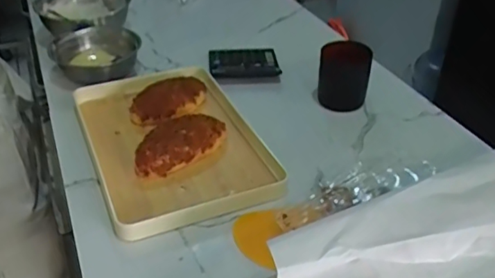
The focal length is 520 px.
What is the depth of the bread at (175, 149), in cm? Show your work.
Edge pixels: (134, 169), (224, 123)
True span: about 14.2 cm
Span in pixels = sqrt((224 - 134)^2 + (169 - 123)^2) = 101 px
Depth = focal length * true span / span in pixels = 520 * 14.2 / 101 = 73.1 cm
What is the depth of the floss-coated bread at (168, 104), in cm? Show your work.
Edge pixels: (129, 112), (206, 86)
True span: about 12.7 cm
Span in pixels = sqrt((206 - 129)^2 + (112 - 86)^2) = 81 px
Depth = focal length * true span / span in pixels = 520 * 12.7 / 81 = 81.5 cm
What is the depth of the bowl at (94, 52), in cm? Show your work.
Edge pixels: (50, 57), (141, 39)
True span: about 16.3 cm
Span in pixels = sqrt((141 - 50)^2 + (57 - 39)^2) = 93 px
Depth = focal length * true span / span in pixels = 520 * 16.3 / 93 = 91.1 cm
